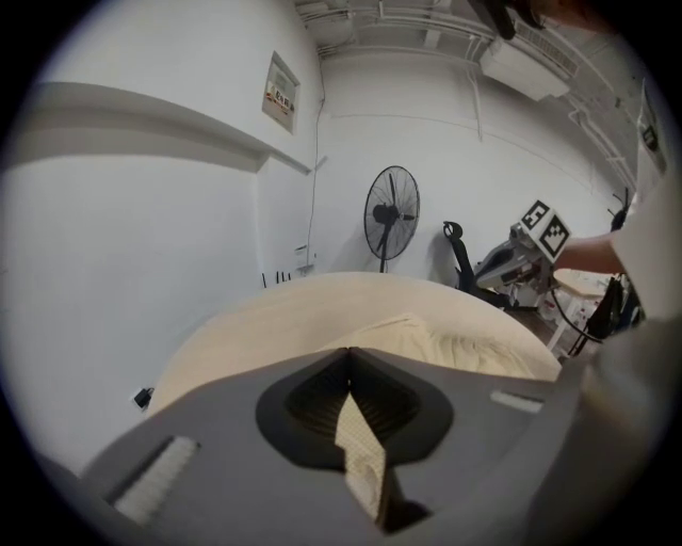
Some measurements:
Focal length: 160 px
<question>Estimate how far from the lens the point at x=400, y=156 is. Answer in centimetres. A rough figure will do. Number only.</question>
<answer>137</answer>
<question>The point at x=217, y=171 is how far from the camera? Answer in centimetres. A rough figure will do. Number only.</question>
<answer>65</answer>
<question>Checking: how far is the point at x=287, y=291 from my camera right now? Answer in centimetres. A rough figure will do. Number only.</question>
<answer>57</answer>
